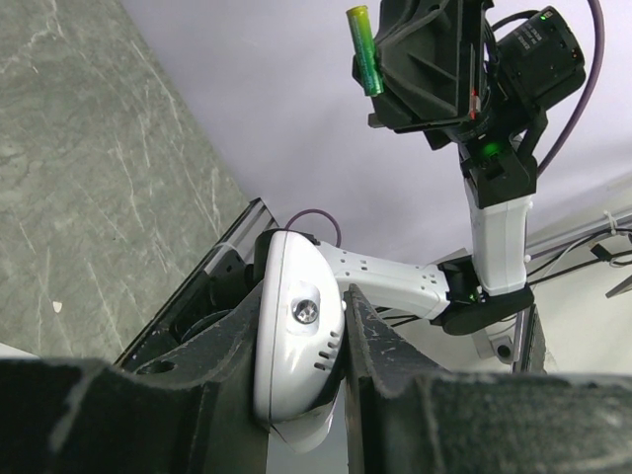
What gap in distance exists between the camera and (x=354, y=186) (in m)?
0.768

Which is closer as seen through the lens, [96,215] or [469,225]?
[96,215]

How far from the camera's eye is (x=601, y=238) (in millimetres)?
696

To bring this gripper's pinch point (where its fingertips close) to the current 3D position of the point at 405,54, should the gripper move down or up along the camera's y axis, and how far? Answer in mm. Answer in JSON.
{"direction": "up", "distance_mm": 122}

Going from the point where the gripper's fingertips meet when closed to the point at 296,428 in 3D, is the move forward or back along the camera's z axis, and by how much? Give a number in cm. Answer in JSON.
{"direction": "back", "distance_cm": 4.9}

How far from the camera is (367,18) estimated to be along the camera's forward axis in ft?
0.687

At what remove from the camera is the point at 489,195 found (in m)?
0.420

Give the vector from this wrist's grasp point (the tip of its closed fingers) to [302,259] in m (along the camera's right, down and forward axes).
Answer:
(-0.002, -0.013, -0.050)

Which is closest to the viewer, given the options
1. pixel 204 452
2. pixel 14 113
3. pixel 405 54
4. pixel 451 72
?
pixel 204 452

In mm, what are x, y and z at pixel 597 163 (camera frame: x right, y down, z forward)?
(497, -130, 729)

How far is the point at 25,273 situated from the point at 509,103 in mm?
436

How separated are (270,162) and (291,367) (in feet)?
2.319

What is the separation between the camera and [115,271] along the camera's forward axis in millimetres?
445

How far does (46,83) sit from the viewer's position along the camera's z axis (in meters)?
0.468

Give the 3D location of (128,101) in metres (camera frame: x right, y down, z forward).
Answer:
(-0.252, -0.183, 0.583)

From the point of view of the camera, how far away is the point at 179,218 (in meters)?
0.575

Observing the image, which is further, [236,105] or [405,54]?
[236,105]

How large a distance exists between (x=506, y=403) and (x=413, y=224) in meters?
0.770

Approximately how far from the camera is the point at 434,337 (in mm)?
1070

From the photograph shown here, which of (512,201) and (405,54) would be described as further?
(512,201)

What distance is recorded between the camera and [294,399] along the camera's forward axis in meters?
0.091

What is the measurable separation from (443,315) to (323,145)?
36.1cm

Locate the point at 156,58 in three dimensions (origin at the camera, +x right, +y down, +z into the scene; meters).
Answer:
(-0.257, -0.288, 0.695)

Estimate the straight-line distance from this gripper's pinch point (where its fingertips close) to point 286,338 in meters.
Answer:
0.059

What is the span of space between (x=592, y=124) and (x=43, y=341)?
0.820 metres

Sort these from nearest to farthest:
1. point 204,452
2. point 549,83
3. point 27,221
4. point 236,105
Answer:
1. point 204,452
2. point 549,83
3. point 27,221
4. point 236,105

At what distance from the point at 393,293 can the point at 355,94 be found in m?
0.352
